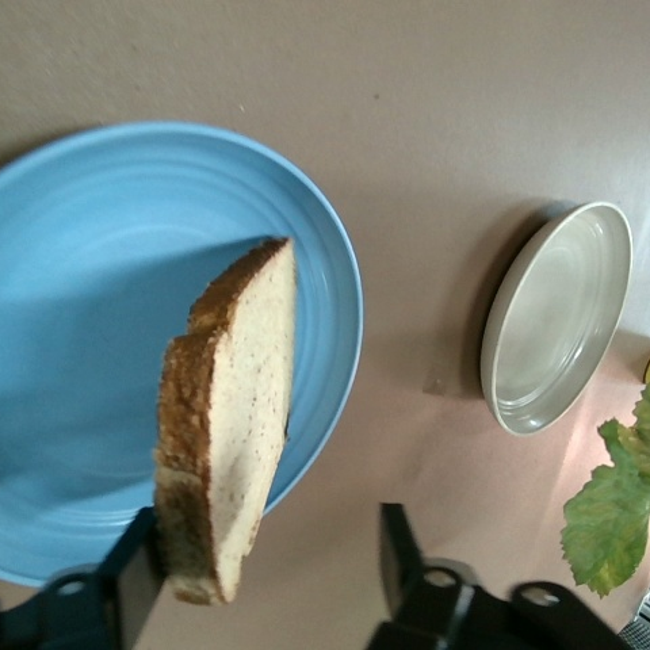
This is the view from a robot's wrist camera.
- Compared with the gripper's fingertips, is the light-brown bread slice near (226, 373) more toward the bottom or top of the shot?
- The light-brown bread slice near (226, 373) is closer to the top edge than the gripper's fingertips.
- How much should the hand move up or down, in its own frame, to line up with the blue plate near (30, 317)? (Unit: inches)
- You'd move 2.5 in up.
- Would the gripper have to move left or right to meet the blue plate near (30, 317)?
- My answer: left.
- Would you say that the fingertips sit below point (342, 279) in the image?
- Yes.
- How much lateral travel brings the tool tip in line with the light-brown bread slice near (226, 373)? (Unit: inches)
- 0.5 in to the left or so.
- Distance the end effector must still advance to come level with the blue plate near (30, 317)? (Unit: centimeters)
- The blue plate near (30, 317): 3.1 cm.
